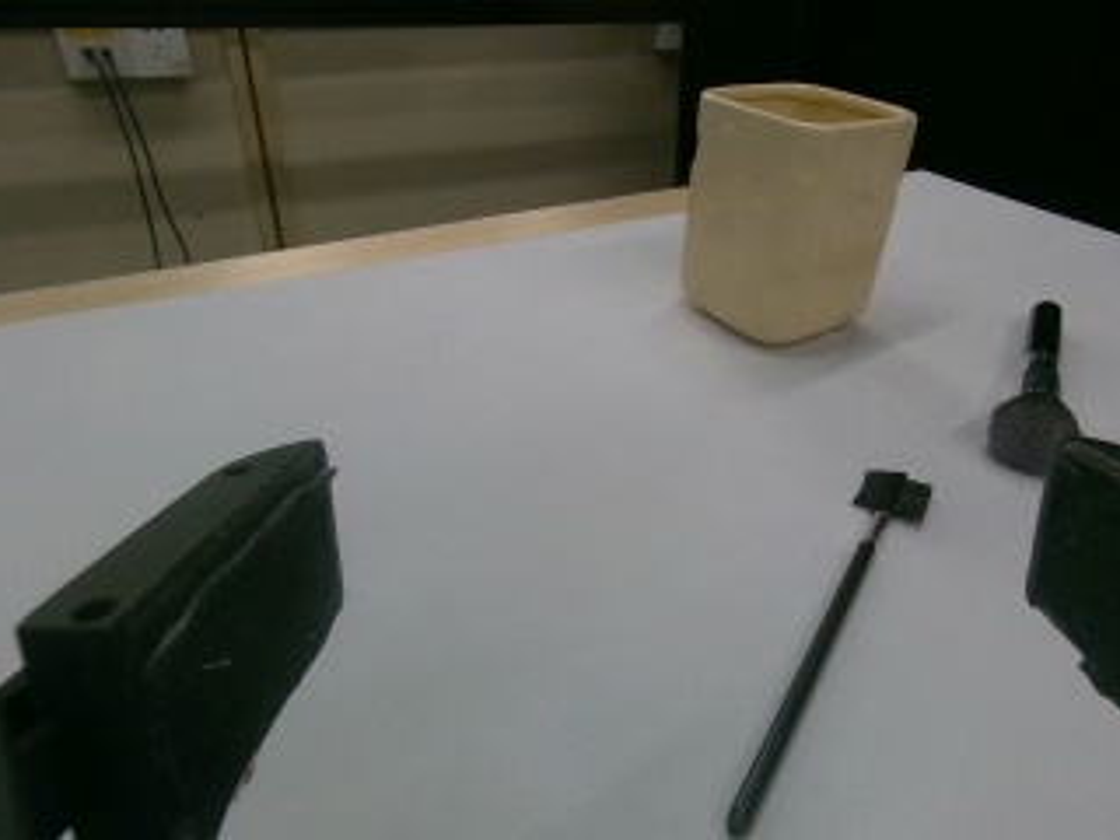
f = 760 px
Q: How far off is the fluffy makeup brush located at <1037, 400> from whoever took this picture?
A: I'd estimate 30.2 centimeters.
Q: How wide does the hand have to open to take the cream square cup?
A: It measures about 9.6 centimeters.
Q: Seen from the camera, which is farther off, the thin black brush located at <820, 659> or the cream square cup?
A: The cream square cup, it's more distant.
